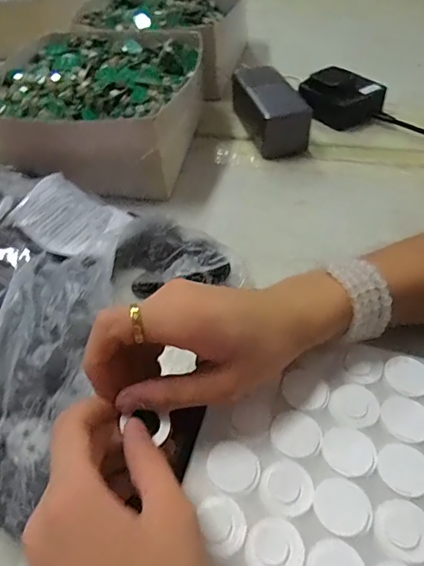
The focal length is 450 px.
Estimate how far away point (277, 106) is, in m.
0.491
